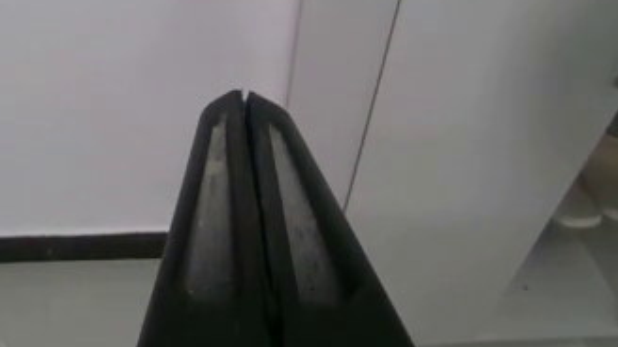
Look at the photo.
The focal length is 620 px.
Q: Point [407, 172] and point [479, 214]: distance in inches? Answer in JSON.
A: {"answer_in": 5.0}
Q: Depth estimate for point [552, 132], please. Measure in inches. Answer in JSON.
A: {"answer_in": 25.3}
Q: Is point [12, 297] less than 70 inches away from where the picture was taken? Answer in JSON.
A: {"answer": true}
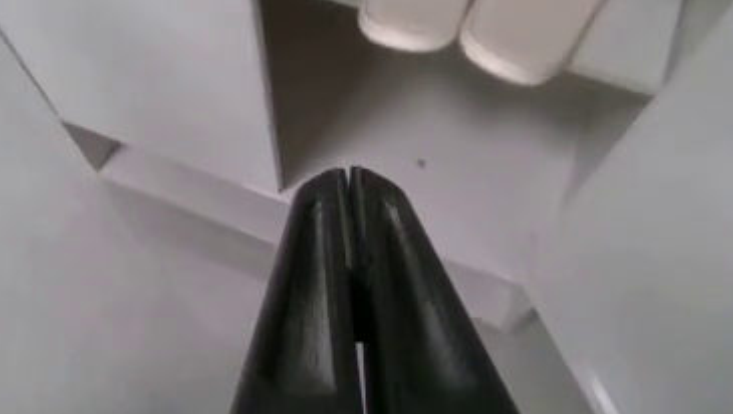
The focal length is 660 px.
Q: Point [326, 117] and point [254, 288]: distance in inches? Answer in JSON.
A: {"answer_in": 8.4}
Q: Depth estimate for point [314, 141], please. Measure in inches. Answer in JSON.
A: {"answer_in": 28.5}
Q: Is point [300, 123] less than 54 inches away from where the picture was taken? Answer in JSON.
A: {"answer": true}
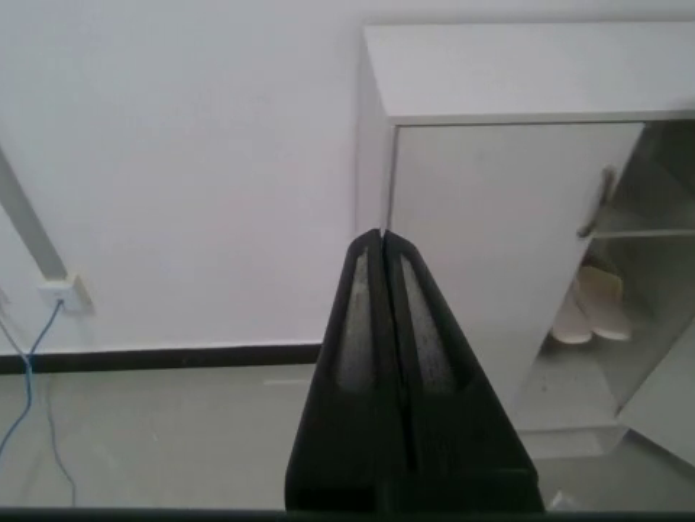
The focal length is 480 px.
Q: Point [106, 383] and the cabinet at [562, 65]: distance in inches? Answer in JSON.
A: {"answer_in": 42.4}
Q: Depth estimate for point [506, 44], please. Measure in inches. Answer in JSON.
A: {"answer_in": 22.2}
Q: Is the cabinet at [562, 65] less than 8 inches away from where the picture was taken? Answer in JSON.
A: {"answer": false}
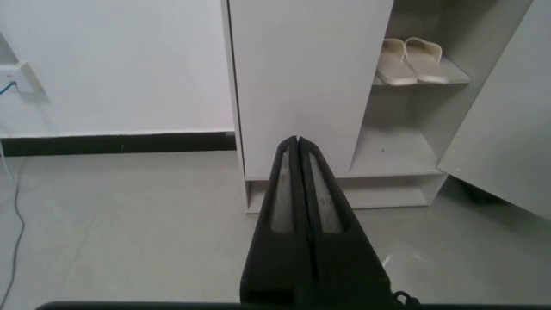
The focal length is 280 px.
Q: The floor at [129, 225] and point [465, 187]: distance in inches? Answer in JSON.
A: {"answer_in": 37.6}
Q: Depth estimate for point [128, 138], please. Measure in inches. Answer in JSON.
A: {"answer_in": 34.3}
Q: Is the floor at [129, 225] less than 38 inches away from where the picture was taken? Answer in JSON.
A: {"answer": true}
